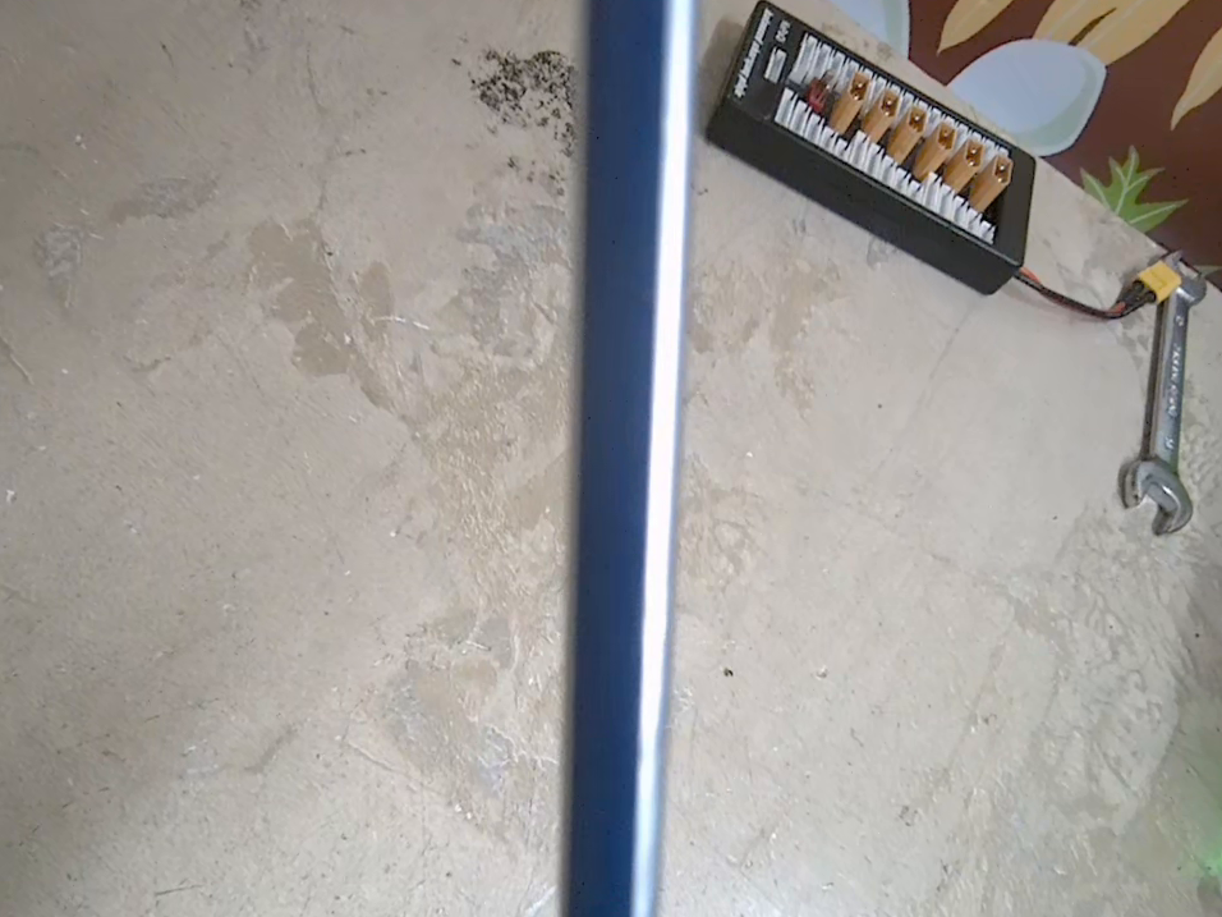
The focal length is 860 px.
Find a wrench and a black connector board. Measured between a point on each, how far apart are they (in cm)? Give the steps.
Wrench: at (1147, 480), depth ≈ 36.3 cm
Black connector board: at (858, 172), depth ≈ 35.4 cm
Difference across the image ≈ 17.1 cm
Depth difference = 36.3 − 35.4 = 0.9 cm
Distance = √(difference across the image² + depth difference²) = √(17.1² + 0.9²) = 17.1 cm
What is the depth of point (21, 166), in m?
0.28
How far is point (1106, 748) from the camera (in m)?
0.32
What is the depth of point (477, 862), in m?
0.24
